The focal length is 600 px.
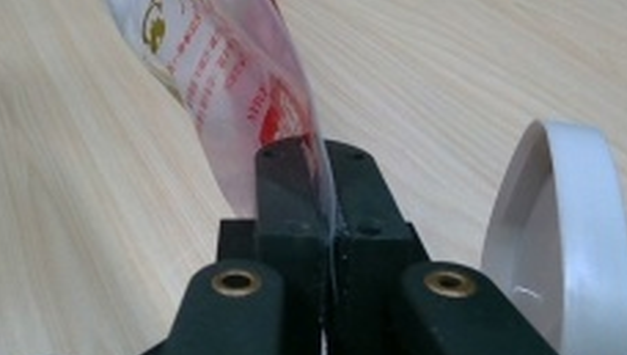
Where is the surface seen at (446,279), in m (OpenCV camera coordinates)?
(0.016, 0.012, 0.075)

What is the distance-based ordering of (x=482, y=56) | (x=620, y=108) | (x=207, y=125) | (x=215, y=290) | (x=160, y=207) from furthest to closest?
1. (x=482, y=56)
2. (x=620, y=108)
3. (x=160, y=207)
4. (x=207, y=125)
5. (x=215, y=290)

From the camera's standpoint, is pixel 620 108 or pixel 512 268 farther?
pixel 620 108

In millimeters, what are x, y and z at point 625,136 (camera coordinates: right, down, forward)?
(180, -24, 364)

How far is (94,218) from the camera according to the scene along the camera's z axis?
0.35 metres

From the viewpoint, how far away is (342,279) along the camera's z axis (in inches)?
3.23

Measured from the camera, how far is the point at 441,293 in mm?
72

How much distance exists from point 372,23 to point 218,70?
334mm

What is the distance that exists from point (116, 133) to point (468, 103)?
23.3cm

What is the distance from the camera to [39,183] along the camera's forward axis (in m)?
0.37

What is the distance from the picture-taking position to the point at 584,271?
0.351ft

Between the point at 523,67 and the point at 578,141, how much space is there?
0.985ft

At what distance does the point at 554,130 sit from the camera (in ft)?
0.43

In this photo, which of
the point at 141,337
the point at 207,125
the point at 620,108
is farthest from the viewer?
the point at 620,108

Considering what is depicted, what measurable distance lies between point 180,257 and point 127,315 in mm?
42

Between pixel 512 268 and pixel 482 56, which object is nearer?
pixel 512 268

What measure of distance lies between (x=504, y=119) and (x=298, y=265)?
324 mm

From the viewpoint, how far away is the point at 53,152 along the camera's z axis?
0.39 metres

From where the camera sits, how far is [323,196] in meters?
0.09

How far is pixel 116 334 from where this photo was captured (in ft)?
0.99

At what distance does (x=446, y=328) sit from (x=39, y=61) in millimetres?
466

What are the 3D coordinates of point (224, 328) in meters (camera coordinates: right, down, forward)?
(-0.010, 0.016, 0.063)

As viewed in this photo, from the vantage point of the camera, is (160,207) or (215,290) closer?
(215,290)
